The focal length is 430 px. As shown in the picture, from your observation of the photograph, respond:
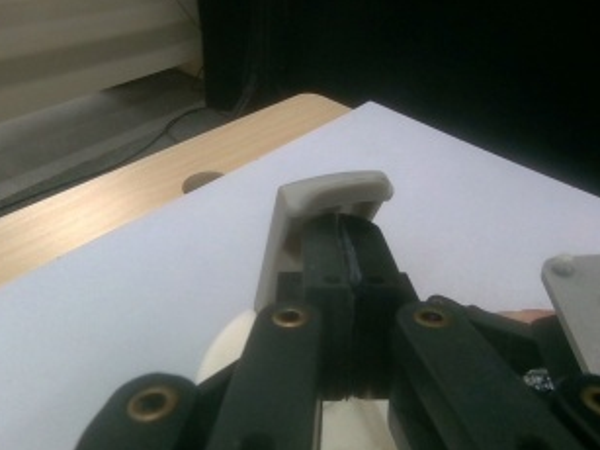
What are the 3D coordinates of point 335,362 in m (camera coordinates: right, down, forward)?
(0.007, 0.026, 0.079)

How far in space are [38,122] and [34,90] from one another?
0.50 m

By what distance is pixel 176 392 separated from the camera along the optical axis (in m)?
0.06

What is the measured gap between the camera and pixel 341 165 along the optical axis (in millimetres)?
430

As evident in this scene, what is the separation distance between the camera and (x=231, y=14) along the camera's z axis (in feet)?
4.42

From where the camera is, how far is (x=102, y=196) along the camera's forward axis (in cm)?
39.9

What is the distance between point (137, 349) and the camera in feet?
0.85

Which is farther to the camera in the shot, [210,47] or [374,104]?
[210,47]

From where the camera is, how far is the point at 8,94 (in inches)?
48.82

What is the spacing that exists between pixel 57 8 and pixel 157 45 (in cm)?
35.8

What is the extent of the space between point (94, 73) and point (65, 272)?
1.34 metres

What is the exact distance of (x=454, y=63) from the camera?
0.88 metres

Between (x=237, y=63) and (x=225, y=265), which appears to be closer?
(x=225, y=265)

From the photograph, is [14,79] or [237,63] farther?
[237,63]

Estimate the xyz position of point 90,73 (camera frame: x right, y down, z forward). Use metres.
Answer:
(-0.698, -0.506, 1.399)

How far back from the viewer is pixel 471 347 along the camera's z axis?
65mm

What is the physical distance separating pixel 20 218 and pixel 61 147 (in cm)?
144.1

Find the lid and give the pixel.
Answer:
[331, 194]
